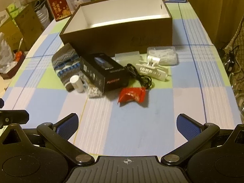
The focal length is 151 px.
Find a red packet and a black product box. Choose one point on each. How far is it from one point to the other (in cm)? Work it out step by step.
Red packet: pixel (132, 95), depth ≈ 34.1 cm
Black product box: pixel (103, 71), depth ≈ 35.2 cm
Offset across the image ≈ 8.6 cm
Depth offset = 35.2 - 34.1 = 1.1 cm
Distance = √(offset across the image² + depth offset²) = √(8.6² + 1.1²) = 8.7 cm
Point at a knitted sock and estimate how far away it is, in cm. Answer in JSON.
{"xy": [63, 64], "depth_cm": 44.4}
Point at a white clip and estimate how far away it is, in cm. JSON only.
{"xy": [152, 68], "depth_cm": 37.9}
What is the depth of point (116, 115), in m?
0.346
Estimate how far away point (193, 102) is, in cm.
33.1
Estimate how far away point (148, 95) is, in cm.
36.7
